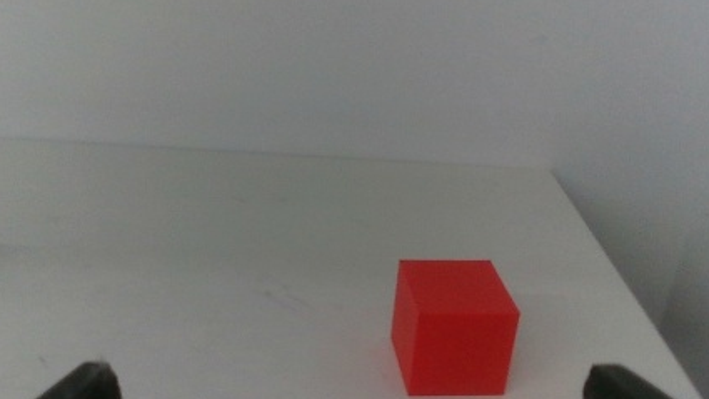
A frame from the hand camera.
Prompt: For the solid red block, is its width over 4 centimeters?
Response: Yes

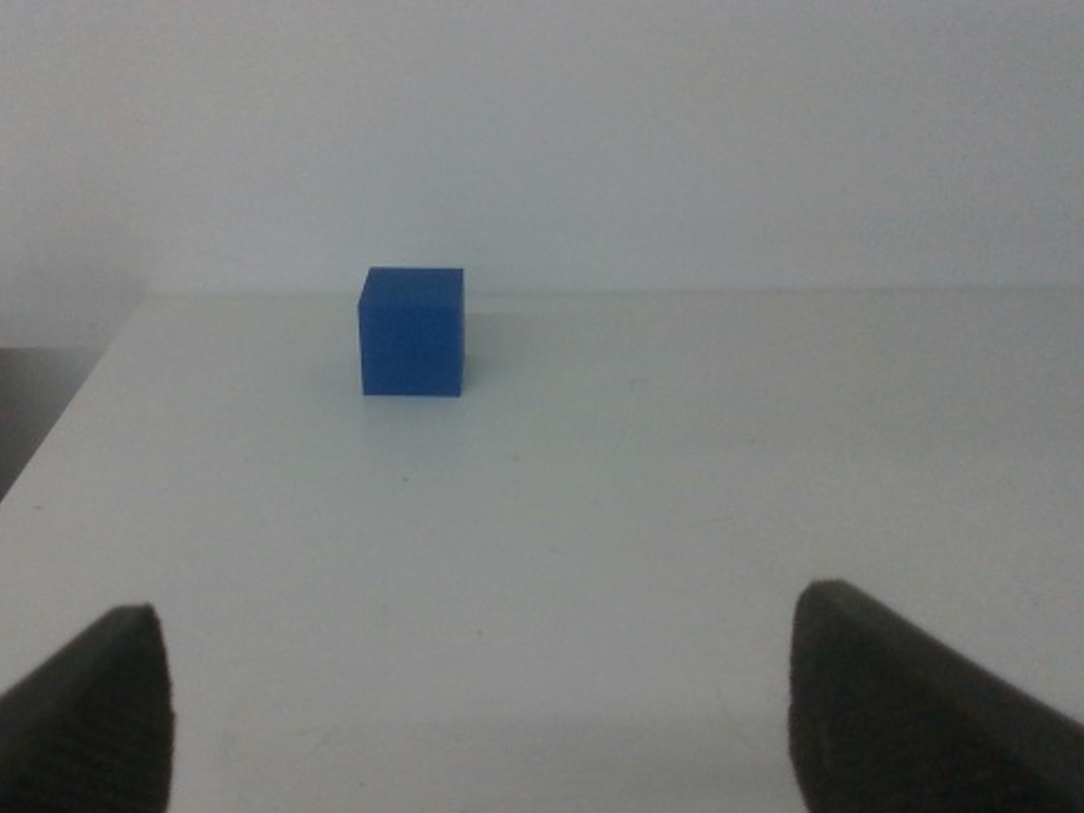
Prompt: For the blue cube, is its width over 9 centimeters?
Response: No

